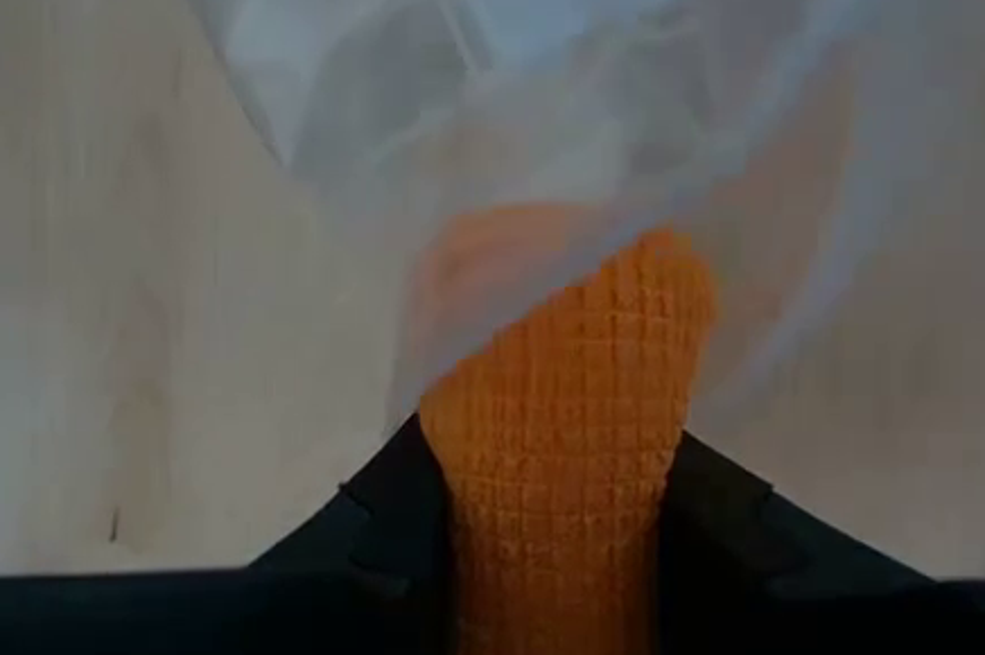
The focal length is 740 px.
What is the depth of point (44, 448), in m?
0.24
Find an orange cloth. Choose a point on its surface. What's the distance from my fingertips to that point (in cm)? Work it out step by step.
Where the fingertips would meet: at (533, 423), depth ≈ 10.9 cm
Orange cloth: at (554, 416), depth ≈ 7.6 cm
Ahead = object depth − fingertip depth = 7.6 − 10.9 = -3.3 cm
Right of the fingertips ≈ -0.1 cm
Down from the fingertips ≈ -0.6 cm
Total distance = √(ahead² + right² + down²) = √((-3.3)² + (-0.1)² + (-0.6)²) = 3.4 cm
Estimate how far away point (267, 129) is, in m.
0.20
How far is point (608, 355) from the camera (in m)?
0.08
